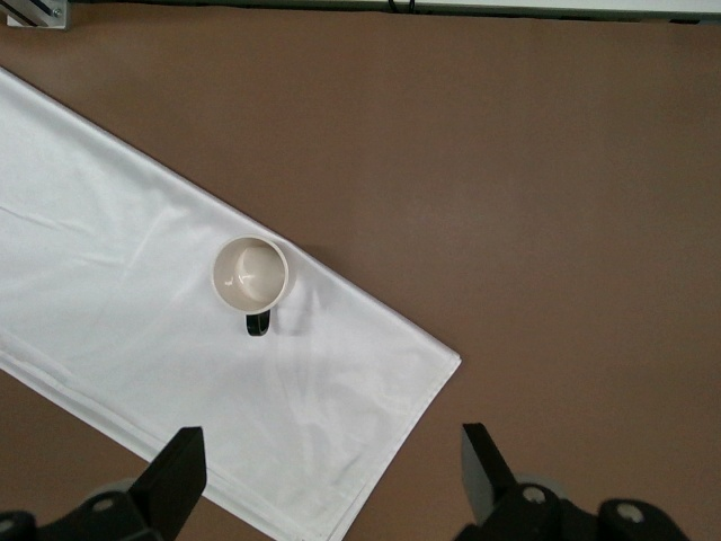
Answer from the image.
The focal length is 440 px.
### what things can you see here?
a mug, white cloth, brown surface, black gripper parts

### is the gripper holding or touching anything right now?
no, it doesn't seem to be holding anything

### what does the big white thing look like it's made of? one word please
fabric

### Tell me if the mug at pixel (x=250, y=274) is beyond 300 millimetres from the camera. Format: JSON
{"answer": true}

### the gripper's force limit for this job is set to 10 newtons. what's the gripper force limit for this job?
10 newtons

